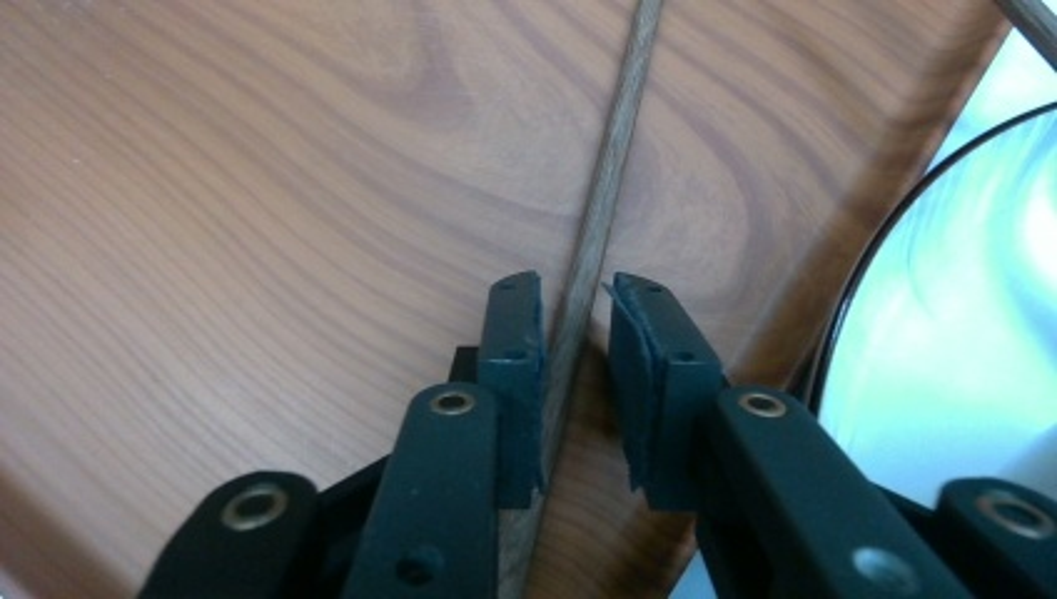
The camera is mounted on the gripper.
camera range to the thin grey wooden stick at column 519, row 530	10.4 cm
